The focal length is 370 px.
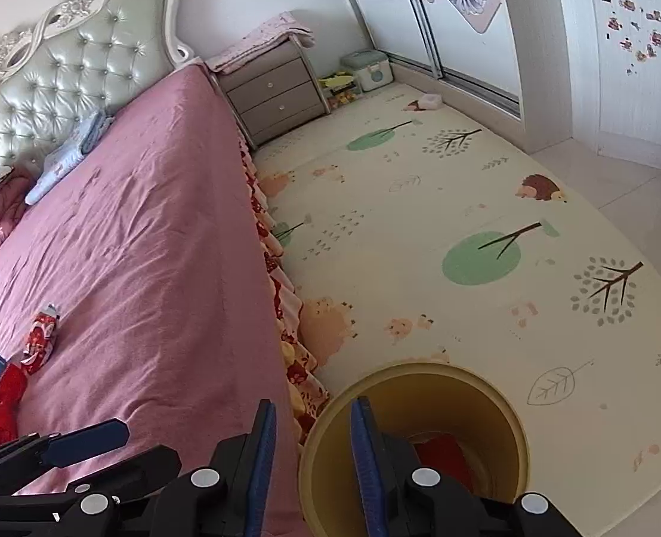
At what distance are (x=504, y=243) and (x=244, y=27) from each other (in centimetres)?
169.1

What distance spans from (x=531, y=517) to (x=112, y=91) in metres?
2.079

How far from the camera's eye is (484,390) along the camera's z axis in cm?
40.2

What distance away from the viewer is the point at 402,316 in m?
0.830

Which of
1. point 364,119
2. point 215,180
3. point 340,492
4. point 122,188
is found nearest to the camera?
point 340,492

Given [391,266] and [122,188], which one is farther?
[391,266]

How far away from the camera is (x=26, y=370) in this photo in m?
0.339

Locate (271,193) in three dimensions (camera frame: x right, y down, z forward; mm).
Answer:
(-225, -295, 1387)

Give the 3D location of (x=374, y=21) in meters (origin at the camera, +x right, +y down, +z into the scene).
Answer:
(0.240, -1.288, 1.575)

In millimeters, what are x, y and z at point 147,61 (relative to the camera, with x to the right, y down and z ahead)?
(-882, -1074, 1461)

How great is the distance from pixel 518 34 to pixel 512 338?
84.3 cm

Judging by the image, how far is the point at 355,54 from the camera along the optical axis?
1809mm

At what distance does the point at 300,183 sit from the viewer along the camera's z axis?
1.354 metres

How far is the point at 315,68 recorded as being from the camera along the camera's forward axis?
1.876 meters

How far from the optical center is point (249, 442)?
9.1 cm

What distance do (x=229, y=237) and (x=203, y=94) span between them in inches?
32.76

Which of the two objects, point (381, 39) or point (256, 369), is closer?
point (256, 369)

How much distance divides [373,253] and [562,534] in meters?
0.945

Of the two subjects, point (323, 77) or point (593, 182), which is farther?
point (323, 77)

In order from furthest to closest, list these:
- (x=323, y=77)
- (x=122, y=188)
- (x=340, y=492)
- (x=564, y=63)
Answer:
(x=323, y=77), (x=564, y=63), (x=122, y=188), (x=340, y=492)

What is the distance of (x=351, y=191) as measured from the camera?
3.976 ft

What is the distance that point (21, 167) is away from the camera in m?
1.456

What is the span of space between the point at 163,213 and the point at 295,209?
2.602 ft
